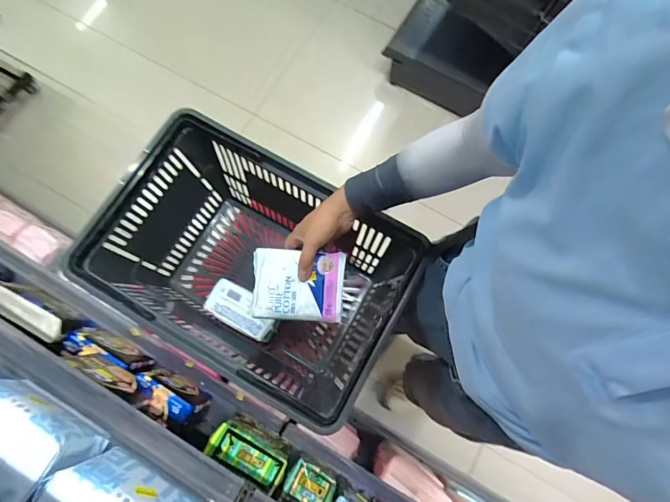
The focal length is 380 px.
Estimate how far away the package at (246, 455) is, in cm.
62.6
